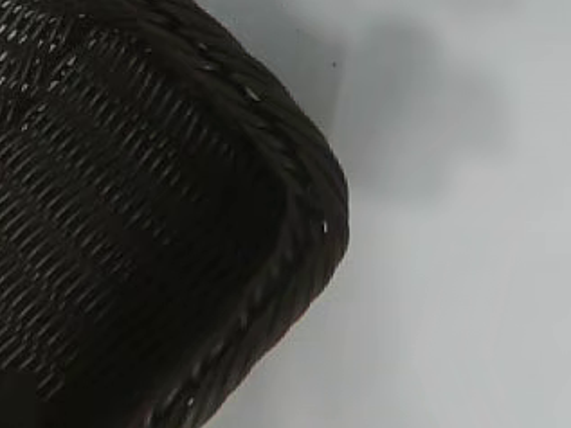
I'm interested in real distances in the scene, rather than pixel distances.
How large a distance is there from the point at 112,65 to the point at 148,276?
89mm

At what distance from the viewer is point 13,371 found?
379 millimetres

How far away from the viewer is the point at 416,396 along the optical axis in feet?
1.095

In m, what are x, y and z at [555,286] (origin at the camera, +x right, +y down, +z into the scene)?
(0.095, 0.026, 0.324)

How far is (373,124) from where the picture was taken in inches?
13.81

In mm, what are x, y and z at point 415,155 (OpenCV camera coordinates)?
(49, -22, 345)

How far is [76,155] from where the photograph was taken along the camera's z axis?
38.1 centimetres

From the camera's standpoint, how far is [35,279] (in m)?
0.381

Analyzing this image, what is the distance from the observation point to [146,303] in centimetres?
36.4

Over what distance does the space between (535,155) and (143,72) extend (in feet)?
0.524

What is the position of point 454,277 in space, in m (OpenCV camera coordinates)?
(0.062, 0.023, 0.335)

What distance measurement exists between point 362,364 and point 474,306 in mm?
46

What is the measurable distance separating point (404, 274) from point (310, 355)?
0.047m

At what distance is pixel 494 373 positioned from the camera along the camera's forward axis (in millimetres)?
327

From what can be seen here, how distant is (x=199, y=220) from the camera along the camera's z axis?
0.361 meters

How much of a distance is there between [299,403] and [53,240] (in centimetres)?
12.2

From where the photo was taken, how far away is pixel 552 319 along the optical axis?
0.324 metres

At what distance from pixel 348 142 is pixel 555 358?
109 millimetres
